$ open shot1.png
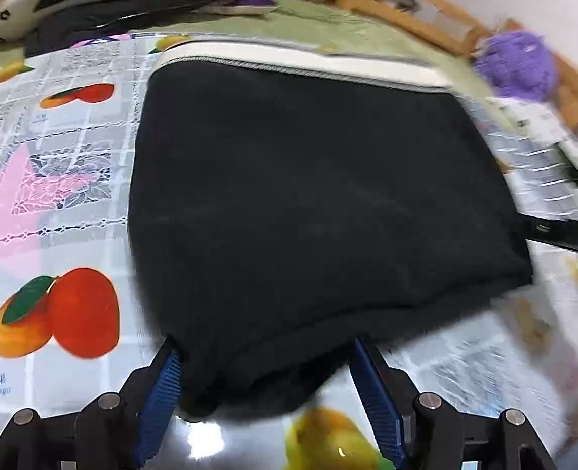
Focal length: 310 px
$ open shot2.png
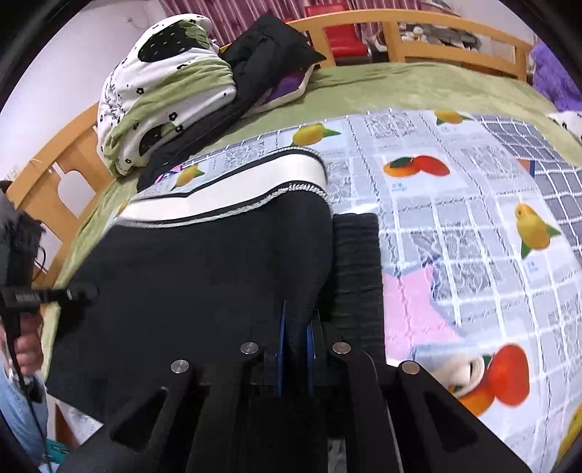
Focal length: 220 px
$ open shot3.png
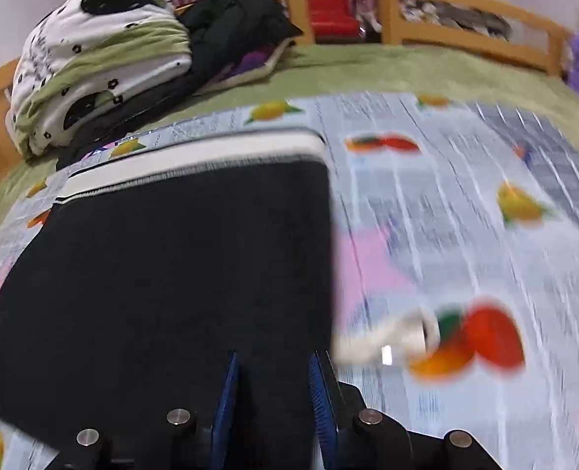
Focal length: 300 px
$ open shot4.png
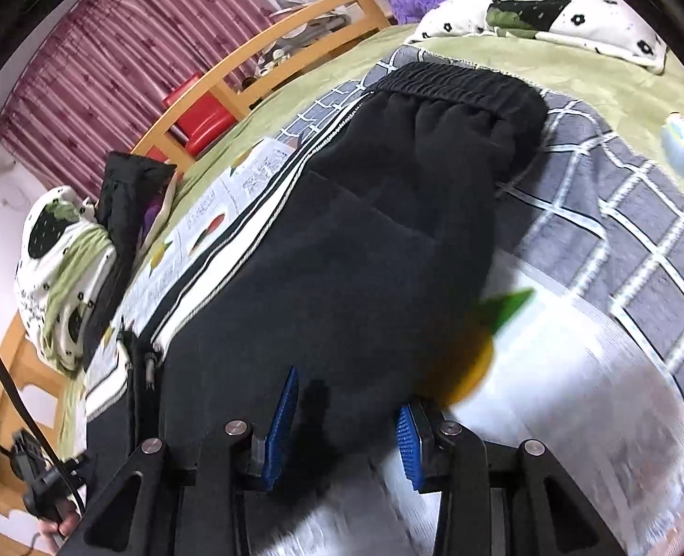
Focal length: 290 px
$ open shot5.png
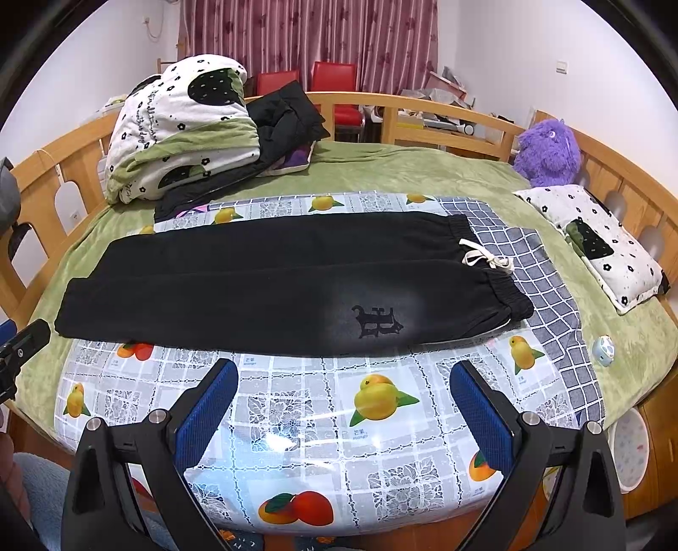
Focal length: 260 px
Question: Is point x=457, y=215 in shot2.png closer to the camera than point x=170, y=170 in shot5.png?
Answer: yes

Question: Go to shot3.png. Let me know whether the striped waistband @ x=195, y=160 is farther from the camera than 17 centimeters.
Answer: yes

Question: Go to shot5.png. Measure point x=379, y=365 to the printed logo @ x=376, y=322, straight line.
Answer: 6.1 centimeters

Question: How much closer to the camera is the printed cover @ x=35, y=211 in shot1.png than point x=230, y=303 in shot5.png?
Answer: 21.7 centimeters

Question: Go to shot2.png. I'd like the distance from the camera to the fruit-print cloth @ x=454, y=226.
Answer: 17.6 centimeters

